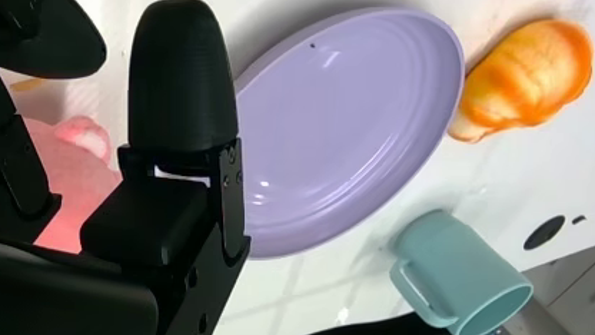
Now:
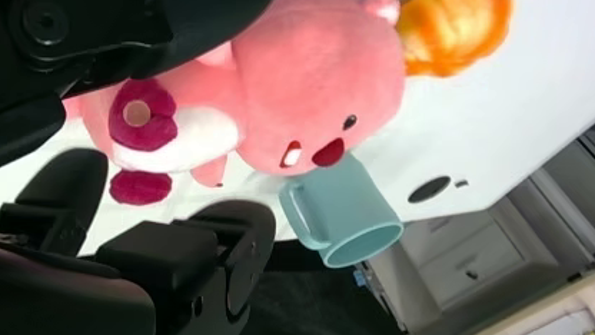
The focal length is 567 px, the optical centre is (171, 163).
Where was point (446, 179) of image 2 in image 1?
[561, 219]
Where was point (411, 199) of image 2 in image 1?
[527, 246]
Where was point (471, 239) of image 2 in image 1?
out of view
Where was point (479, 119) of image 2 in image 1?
[581, 153]
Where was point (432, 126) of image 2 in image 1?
[532, 171]
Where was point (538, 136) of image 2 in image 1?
out of view
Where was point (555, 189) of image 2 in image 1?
out of view
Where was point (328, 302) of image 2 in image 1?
out of view
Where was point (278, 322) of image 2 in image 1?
out of view
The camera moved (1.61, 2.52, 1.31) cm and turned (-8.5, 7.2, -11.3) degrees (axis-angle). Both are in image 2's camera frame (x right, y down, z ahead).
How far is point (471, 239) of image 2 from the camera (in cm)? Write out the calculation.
Match in image 1: out of view, so can't triangulate
Depth: about 208.6 cm
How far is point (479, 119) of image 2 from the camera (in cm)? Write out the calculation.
Match in image 1: (581, 153)
Lens distortion: too large to triangulate
Depth: about 60.6 cm
